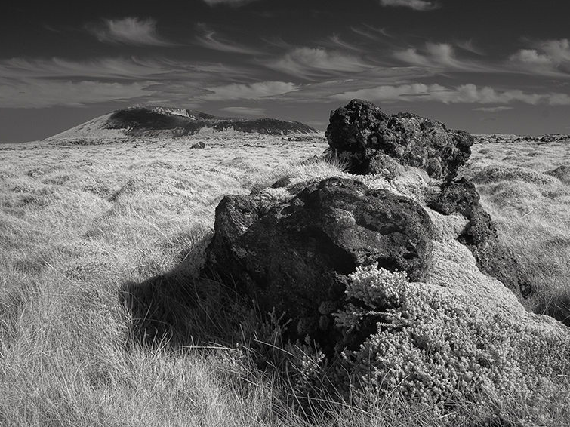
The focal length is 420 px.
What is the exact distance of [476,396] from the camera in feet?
8.45

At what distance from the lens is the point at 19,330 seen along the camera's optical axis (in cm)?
383

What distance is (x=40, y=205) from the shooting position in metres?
10.5

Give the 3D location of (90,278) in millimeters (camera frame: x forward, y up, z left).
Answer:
(4775, -734, 2206)

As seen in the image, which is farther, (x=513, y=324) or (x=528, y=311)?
(x=528, y=311)

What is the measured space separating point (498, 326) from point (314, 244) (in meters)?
1.57

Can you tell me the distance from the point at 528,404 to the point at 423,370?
65 centimetres

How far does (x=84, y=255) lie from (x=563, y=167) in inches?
737

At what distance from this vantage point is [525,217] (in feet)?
29.4

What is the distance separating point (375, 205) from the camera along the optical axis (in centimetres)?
368

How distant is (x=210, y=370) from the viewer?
3317mm

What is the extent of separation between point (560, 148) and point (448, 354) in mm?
41242

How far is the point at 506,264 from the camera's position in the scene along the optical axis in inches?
179

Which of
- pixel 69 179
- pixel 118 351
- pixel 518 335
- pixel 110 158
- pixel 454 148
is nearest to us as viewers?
pixel 518 335

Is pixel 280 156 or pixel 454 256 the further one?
pixel 280 156

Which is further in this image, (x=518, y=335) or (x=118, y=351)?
(x=118, y=351)

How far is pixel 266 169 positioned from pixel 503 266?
47.8 ft

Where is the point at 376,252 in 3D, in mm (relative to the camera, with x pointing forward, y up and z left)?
(3503, -328, -772)

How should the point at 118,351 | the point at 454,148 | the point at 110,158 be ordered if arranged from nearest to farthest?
the point at 118,351, the point at 454,148, the point at 110,158

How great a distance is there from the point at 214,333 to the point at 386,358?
5.64 feet

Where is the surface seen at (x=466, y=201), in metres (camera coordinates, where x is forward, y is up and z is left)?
(5.00, 0.14, -2.19)

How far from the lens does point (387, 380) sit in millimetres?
2667

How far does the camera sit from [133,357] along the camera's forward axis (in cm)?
345
